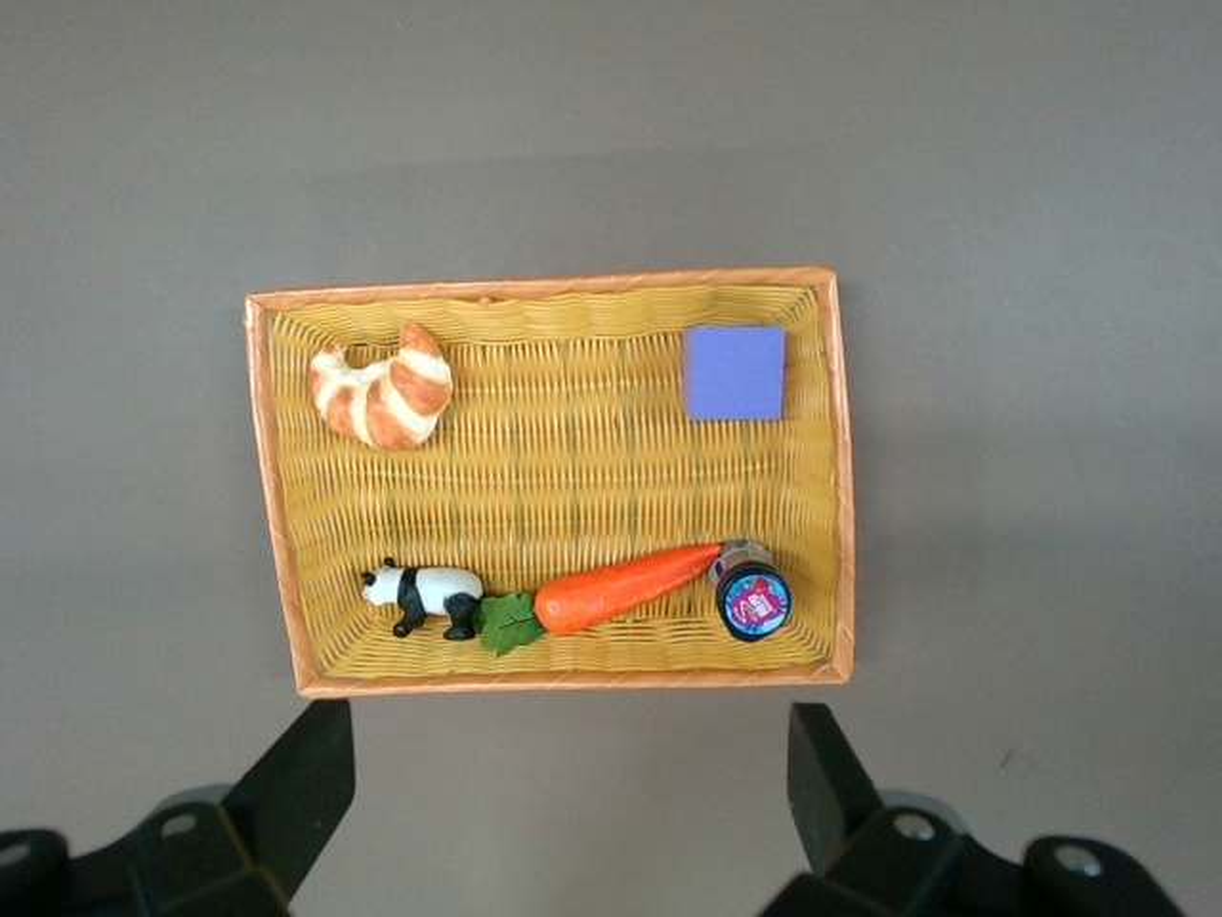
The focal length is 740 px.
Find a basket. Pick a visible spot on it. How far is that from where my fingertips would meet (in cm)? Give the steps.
Where the fingertips would meet: at (570, 746), depth ~ 16.4 cm
Basket: at (566, 463), depth ~ 56.0 cm
Ahead = object depth - fingertip depth = 56.0 - 16.4 = 39.6 cm
Right of the fingertips ~ -2.8 cm
Down from the fingertips ~ -6.5 cm
Distance = sqrt(ahead**2 + right**2 + down**2) = sqrt(39.6**2 + (-2.8)**2 + (-6.5)**2) = 40.2 cm
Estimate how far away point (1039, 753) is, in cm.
58.5
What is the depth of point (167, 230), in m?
0.550
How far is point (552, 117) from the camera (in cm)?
53.4
